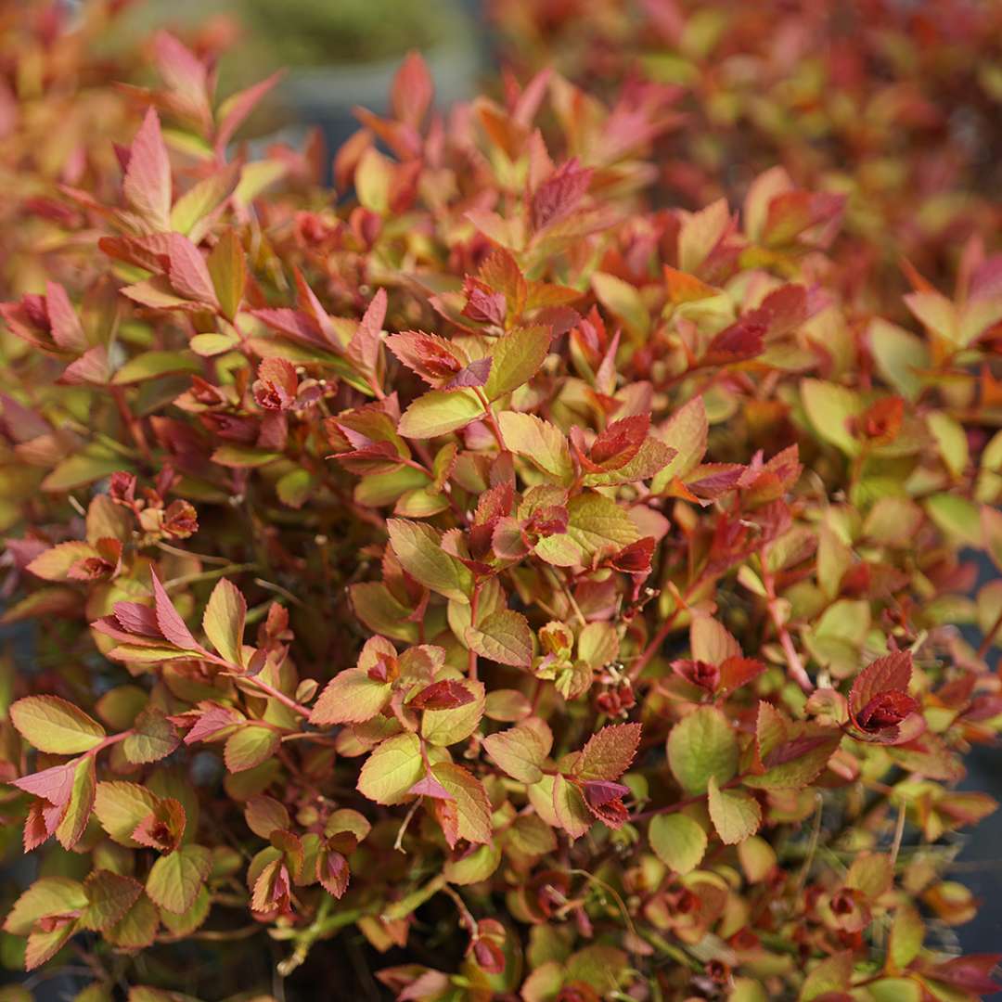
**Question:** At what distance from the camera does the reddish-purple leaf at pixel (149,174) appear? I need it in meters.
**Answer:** ~0.391 meters

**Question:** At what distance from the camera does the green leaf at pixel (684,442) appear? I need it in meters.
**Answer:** ~0.368 meters

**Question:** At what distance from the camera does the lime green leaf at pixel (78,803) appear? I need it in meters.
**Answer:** ~0.355 meters

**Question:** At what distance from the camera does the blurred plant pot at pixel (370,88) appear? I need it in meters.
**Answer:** ~1.363 meters

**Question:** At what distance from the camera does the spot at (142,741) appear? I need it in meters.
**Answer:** ~0.357 meters

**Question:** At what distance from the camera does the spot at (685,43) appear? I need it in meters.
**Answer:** ~0.652 meters

